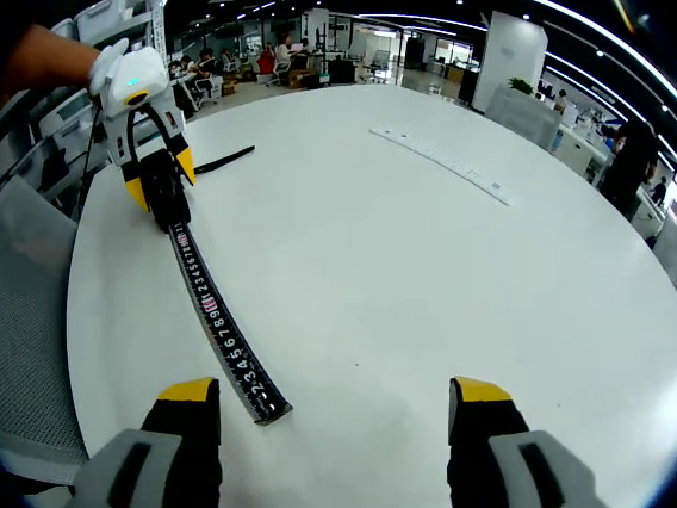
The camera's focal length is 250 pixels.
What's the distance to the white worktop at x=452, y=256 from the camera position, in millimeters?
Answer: approx. 236 millimeters
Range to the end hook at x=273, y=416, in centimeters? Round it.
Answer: approx. 13 centimeters
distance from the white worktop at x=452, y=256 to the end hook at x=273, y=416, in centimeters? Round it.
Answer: approx. 21 centimeters
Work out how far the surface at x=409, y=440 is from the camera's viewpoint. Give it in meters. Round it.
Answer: approx. 0.13 meters
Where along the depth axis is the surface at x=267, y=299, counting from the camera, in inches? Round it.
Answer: approx. 8 inches
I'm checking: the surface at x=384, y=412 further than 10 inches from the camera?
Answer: no
